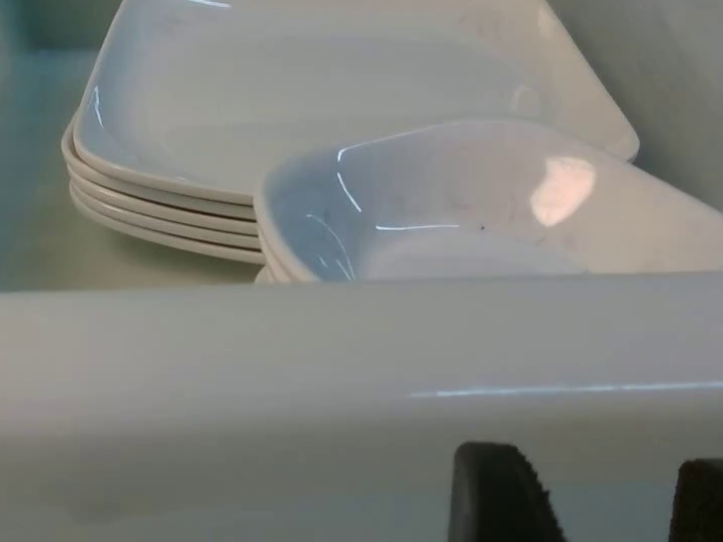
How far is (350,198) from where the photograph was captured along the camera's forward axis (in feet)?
1.029

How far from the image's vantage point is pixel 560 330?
0.140 m

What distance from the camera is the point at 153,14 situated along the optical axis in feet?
1.605

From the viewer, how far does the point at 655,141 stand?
1.436ft

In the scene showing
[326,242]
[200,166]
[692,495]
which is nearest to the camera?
[692,495]

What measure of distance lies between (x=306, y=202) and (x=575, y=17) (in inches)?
11.36

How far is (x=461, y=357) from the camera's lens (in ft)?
0.443

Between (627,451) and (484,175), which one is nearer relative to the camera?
(627,451)

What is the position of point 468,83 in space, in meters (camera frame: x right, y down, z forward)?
(0.053, -0.094, 0.464)

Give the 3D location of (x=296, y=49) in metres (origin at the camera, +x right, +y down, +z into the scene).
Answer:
(-0.035, -0.118, 0.484)

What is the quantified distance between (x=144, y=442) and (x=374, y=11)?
429 millimetres

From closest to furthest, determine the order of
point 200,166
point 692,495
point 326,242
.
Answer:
point 692,495 → point 326,242 → point 200,166

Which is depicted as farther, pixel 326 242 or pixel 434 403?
pixel 326 242

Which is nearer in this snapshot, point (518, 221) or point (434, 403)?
point (434, 403)

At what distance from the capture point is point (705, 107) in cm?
39.8

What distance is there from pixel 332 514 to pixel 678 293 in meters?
0.064

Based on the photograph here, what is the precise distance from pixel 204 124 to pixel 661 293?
1.007 ft

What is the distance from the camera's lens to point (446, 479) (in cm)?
13.8

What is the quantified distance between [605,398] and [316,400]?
0.133 ft

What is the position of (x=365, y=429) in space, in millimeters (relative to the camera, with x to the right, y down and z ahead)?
(0, 22, 130)

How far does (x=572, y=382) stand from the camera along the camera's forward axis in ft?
0.436

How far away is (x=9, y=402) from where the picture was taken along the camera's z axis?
0.125 m

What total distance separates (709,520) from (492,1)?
44.3 centimetres
